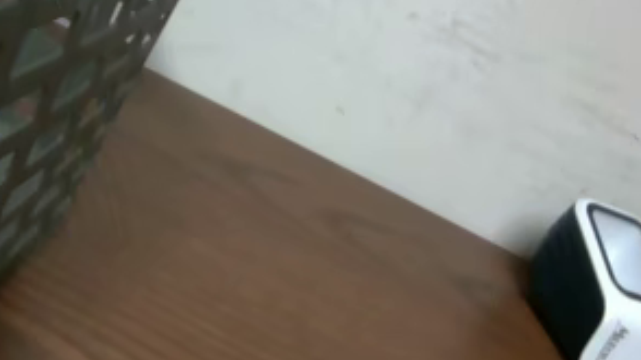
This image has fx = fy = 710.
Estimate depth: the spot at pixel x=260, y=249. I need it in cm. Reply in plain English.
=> Along the camera's viewing axis, the spot at pixel x=260, y=249 is 45.9 centimetres out.
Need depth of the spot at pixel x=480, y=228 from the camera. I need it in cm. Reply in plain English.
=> The z-distance from the camera to the spot at pixel x=480, y=228 is 65.8 centimetres.
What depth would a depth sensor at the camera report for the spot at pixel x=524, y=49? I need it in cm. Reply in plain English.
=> Seen from the camera, the spot at pixel x=524, y=49 lies at a depth of 58.2 centimetres.
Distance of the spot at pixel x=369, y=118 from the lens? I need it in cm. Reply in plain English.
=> From where the picture was taken, the spot at pixel x=369, y=118 is about 61.7 centimetres away.
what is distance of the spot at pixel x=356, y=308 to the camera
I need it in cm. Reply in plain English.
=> The estimated depth of the spot at pixel x=356, y=308 from the camera is 45.7 centimetres.
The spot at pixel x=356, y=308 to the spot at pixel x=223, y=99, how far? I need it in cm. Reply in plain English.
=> The distance of the spot at pixel x=356, y=308 from the spot at pixel x=223, y=99 is about 24.6 centimetres.
